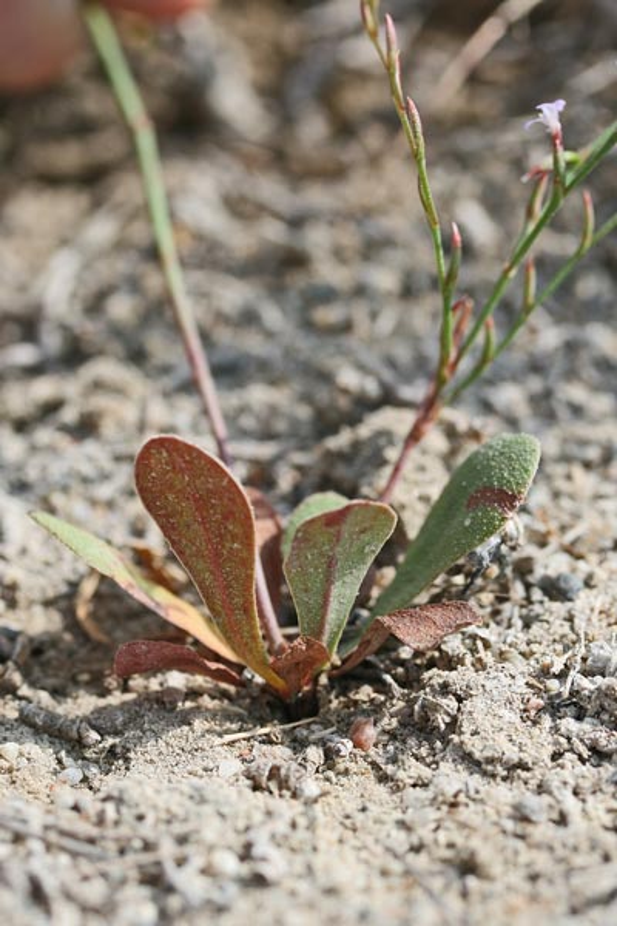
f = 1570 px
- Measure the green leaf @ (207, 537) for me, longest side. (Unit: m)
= 0.026
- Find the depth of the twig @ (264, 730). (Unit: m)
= 0.146
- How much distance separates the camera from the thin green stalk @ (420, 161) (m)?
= 0.143
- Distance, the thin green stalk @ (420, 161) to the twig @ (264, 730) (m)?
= 0.054
